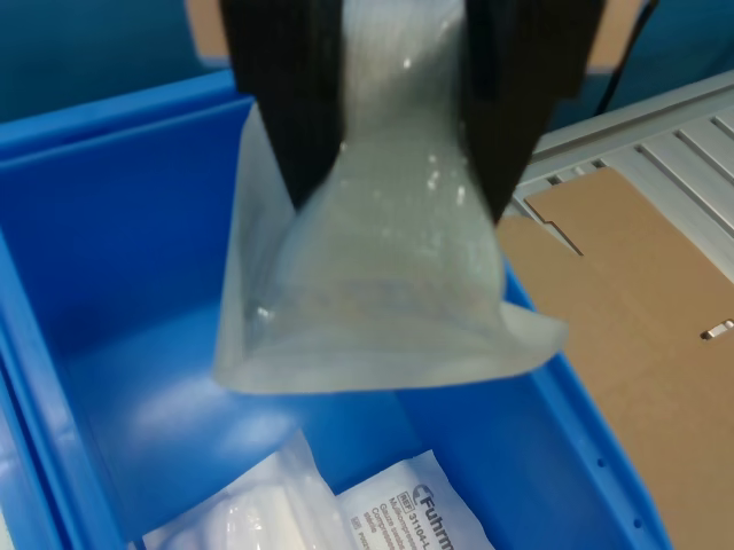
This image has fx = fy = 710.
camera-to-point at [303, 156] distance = 0.106 metres
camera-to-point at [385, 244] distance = 0.107 metres
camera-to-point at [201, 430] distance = 0.311 metres
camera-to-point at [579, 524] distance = 0.235 metres
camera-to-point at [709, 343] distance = 0.413 metres
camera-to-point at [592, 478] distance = 0.221 metres
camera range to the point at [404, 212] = 0.107 metres
